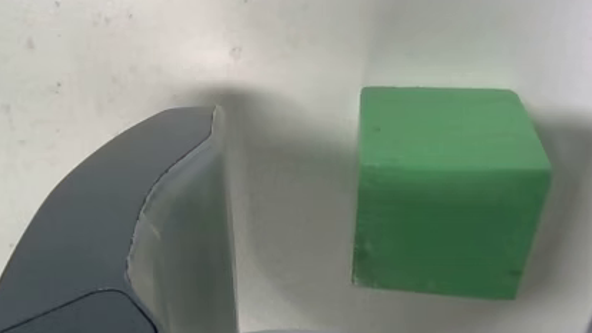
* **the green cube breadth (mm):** 40
